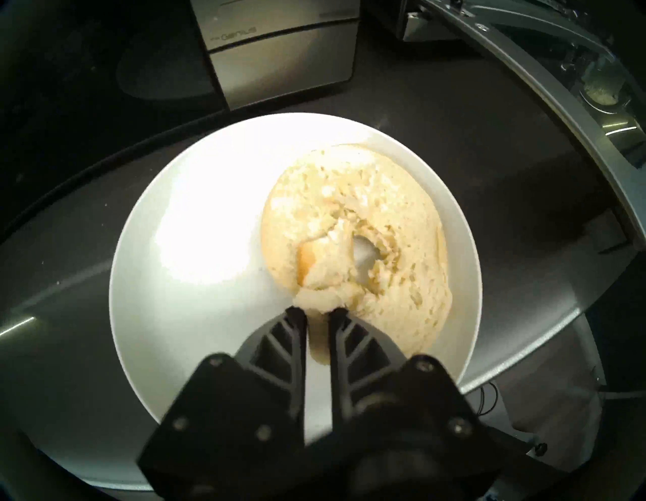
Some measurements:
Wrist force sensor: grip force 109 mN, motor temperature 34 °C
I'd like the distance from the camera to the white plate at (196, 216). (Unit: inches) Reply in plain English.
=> That's 5.2 in.
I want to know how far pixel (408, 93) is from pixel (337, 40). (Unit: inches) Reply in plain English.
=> Best guess: 2.9 in.
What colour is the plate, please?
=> The plate is white.
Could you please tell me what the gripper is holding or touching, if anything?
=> A piece of bread
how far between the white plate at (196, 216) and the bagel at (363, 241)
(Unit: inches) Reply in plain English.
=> About 3.7 in apart.
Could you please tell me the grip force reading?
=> The grip force reading is 109 mN.
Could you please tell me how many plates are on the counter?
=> There is one plate on the counter.
